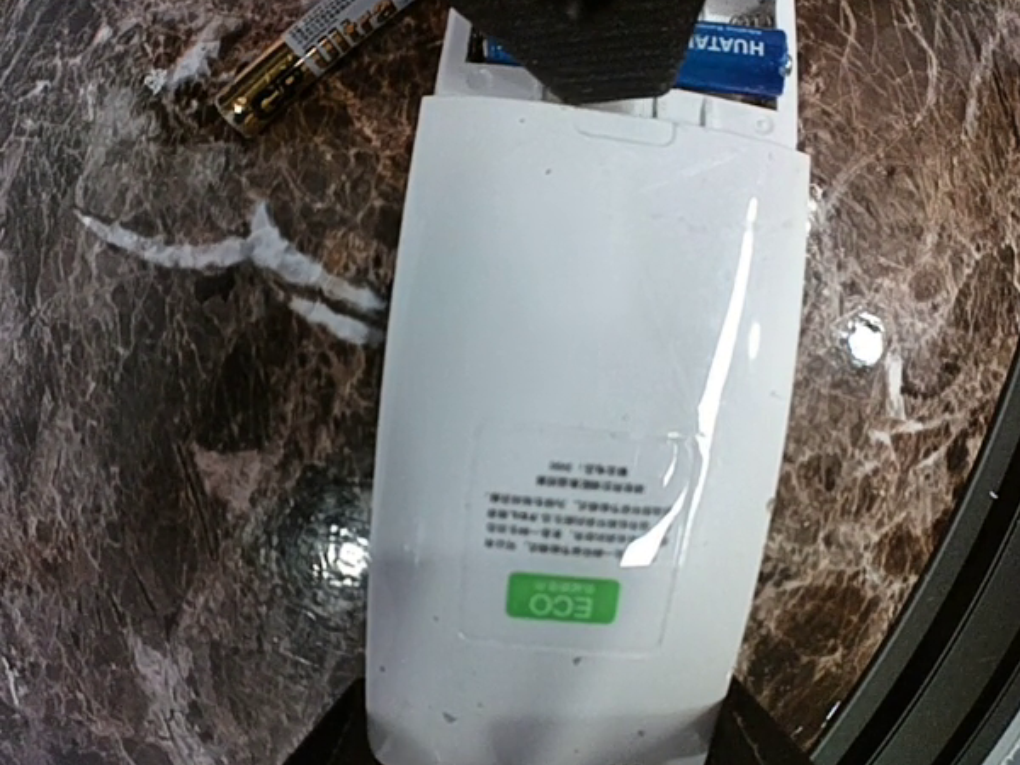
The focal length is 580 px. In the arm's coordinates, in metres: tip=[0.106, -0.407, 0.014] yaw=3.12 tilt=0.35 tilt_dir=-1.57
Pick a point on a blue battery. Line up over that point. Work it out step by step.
Blue battery: pixel (731, 60)
Where the gripper would land: (543, 703)
Error right in the picture ≈ 0.028 m
Error up in the picture ≈ 0.102 m
Picture right, in the arm's axes = (cos(yaw), sin(yaw)) = (cos(3.12), sin(3.12)) = (-1.000, 0.022)
Picture up, in the arm's axes = (-sin(yaw), cos(yaw)) = (-0.022, -1.000)
Move = error right × picture right + error up × picture up = 0.028 × (-1.000, 0.022) + 0.102 × (-0.022, -1.000) = (-0.030, -0.101) m
Goal = tip + move = (0.106, -0.407) + (-0.030, -0.101) = (0.076, -0.508) m
Distance to move = √((-0.030)² + (-0.101)²) = 0.105 m
Lined up to begin with (within 0.02 m)? 0.105 ≥ 0.02, so no
